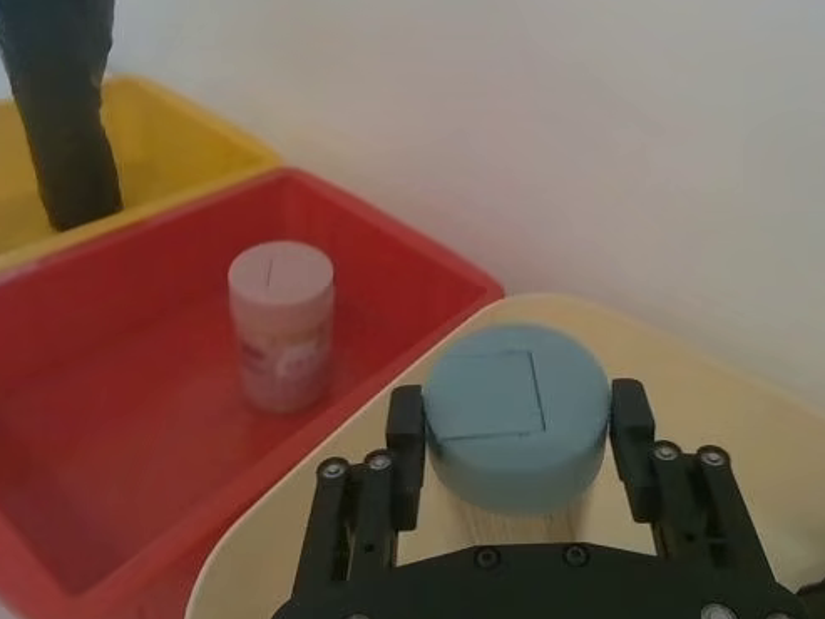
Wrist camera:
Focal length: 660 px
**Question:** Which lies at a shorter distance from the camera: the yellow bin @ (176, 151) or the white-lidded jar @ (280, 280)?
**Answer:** white-lidded jar

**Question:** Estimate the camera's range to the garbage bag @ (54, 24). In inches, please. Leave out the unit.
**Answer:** 14.2

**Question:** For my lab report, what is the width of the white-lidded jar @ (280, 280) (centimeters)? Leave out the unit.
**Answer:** 4.4

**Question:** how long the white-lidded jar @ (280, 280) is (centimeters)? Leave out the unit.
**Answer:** 8.9

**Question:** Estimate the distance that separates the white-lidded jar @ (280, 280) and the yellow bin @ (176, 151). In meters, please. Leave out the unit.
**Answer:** 0.234

